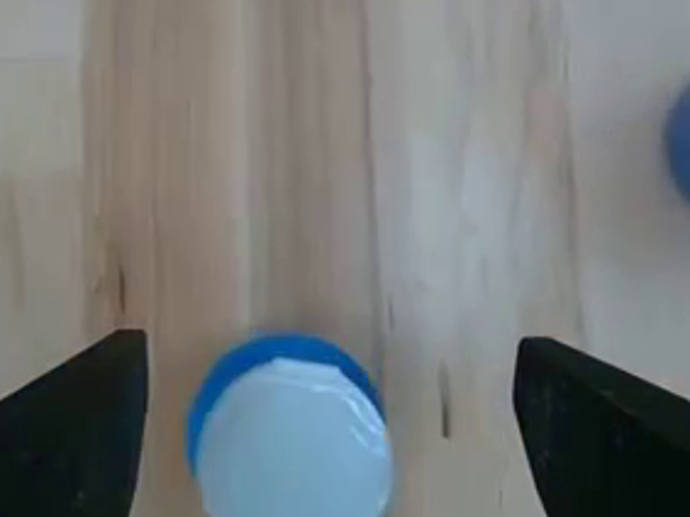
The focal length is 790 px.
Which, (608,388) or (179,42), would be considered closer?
(608,388)

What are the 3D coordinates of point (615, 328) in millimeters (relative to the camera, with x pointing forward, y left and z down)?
(217, -70, 18)

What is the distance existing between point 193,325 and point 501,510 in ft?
0.30

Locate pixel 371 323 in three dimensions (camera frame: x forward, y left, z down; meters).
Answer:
(0.210, -0.006, 0.017)

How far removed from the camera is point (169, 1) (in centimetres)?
20.8

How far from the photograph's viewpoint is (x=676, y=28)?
0.22 metres

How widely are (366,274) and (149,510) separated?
0.08 meters

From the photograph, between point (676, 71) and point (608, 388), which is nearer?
point (608, 388)

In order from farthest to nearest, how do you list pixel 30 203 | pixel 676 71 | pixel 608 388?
pixel 676 71
pixel 30 203
pixel 608 388

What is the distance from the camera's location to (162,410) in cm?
20.2

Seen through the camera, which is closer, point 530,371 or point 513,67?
point 530,371

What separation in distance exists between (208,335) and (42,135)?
0.227 ft

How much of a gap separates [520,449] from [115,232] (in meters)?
0.12

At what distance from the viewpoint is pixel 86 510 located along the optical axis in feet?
0.26

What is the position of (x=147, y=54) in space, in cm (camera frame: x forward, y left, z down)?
(20.7, 5.3, -5.5)

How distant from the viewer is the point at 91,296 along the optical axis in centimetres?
20.1

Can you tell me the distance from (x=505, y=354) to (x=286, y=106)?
0.287 ft

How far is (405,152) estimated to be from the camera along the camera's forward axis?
0.700ft

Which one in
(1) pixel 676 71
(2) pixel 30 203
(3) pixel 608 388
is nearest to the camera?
(3) pixel 608 388

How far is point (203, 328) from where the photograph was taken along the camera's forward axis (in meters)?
0.20

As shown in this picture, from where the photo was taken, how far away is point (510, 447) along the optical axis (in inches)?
8.35

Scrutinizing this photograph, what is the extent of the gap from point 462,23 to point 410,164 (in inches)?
1.64

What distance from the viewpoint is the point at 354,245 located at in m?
0.21
